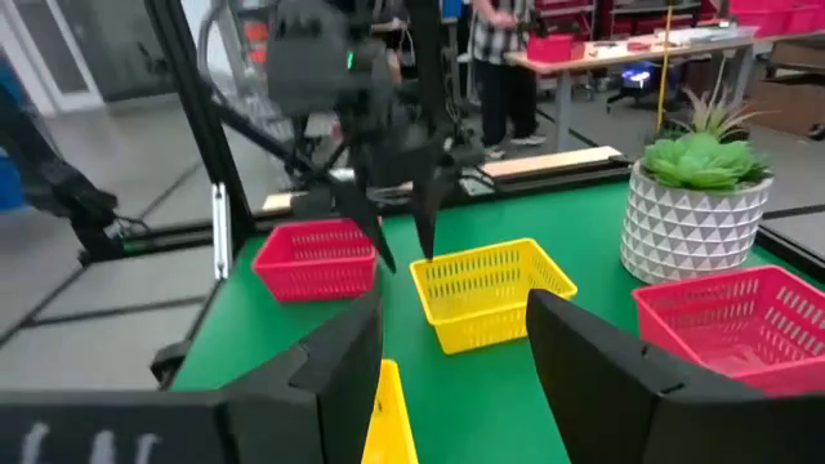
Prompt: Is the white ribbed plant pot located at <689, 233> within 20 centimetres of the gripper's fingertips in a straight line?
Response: No.

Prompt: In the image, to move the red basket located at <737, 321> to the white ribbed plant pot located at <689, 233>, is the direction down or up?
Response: up

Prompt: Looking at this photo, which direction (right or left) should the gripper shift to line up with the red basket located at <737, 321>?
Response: right

